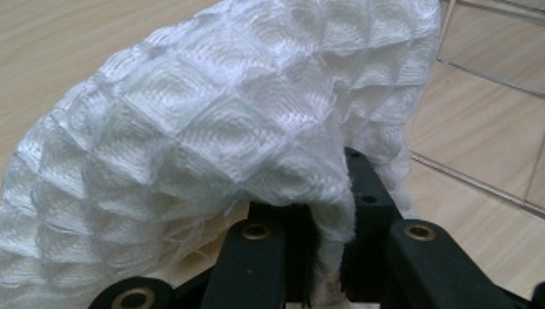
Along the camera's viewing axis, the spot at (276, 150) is 7.3 centimeters out.
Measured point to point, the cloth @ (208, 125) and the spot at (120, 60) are 3.0 centimeters apart.
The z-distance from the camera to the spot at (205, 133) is 7.3 centimeters.
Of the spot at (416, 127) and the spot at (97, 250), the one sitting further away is the spot at (416, 127).
